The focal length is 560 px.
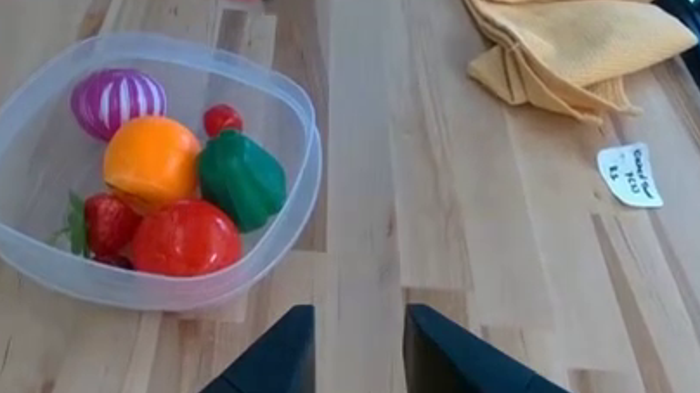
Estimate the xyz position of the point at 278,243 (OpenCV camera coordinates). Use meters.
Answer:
(-0.040, 0.026, 0.309)

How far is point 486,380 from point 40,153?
13.35 inches

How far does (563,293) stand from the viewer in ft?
1.126

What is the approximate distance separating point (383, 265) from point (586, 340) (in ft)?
0.404

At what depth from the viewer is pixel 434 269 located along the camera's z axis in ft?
1.104

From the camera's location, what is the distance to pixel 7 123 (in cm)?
33.8

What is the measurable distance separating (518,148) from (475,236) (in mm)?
93

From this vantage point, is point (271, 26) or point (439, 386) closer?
point (439, 386)

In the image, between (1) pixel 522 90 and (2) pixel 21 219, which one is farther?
(1) pixel 522 90

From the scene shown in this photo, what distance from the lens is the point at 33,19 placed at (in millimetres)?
409

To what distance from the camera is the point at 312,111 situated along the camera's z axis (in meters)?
0.394

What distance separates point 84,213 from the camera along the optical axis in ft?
0.941

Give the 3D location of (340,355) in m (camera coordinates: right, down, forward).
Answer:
(-0.005, 0.084, 0.291)

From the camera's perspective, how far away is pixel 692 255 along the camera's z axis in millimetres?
381

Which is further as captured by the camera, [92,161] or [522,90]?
[522,90]

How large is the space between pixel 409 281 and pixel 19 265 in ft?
0.692

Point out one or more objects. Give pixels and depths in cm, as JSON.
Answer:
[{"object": "strawberry", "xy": [106, 224], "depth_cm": 28.3}, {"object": "small white tag", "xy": [635, 173], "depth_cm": 42.0}, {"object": "red tomato", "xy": [182, 238], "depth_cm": 27.0}]

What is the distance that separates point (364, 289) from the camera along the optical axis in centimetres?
31.9
